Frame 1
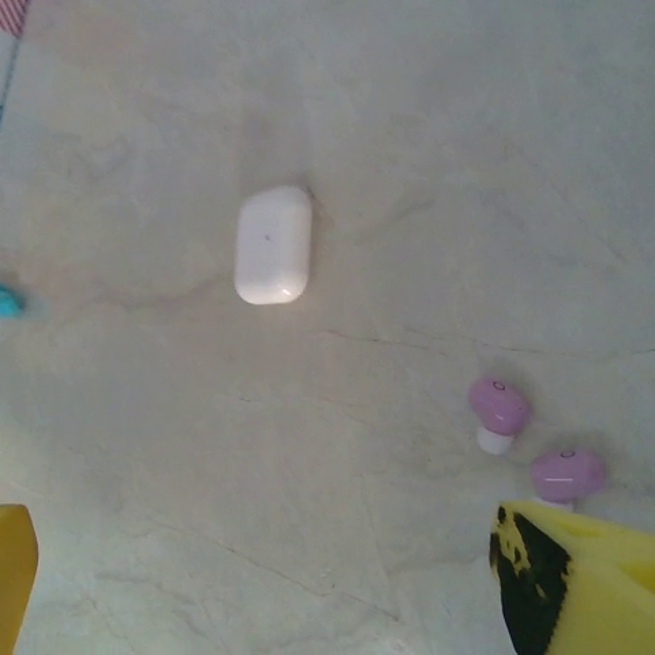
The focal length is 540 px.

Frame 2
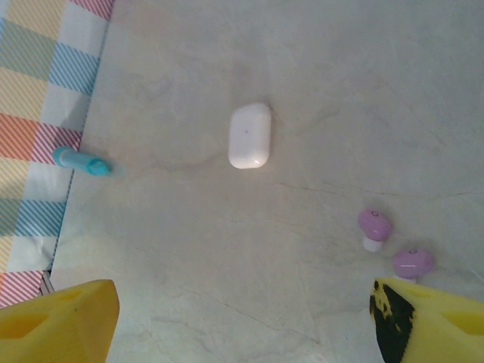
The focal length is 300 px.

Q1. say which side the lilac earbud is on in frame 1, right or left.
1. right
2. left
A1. 1

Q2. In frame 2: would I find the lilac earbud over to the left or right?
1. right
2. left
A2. 1

